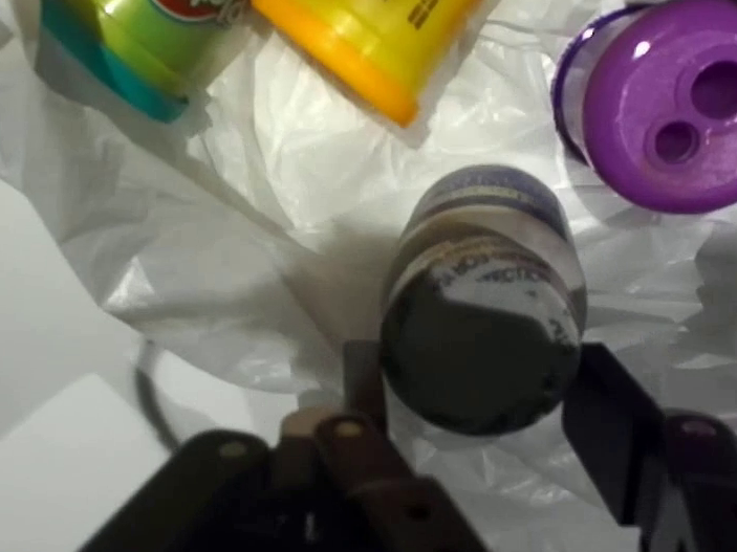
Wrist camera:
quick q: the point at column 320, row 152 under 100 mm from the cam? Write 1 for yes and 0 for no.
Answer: 0
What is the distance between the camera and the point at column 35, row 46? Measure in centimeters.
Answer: 15.1
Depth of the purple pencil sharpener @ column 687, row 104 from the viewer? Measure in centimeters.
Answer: 16.2
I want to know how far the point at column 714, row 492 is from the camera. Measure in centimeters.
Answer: 10.2
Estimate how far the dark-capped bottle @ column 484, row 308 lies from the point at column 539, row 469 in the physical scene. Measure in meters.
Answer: 0.078
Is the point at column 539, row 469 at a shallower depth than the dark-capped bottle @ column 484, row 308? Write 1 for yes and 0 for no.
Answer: 0
